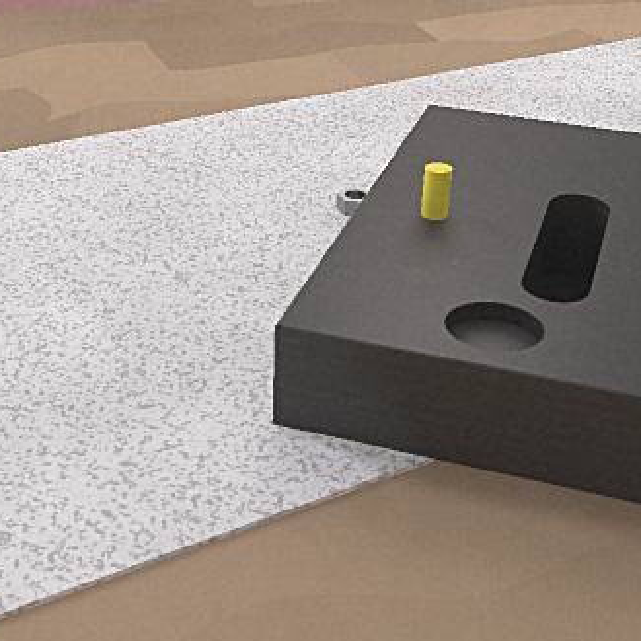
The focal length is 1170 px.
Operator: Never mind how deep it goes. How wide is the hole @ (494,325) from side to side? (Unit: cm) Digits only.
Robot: 3
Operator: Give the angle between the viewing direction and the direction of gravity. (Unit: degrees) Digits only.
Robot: 60
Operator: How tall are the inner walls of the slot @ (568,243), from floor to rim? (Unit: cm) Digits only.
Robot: 3
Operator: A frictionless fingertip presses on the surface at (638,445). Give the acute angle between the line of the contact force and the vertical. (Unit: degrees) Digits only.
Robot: 90
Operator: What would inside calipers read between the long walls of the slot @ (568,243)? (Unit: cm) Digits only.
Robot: 2
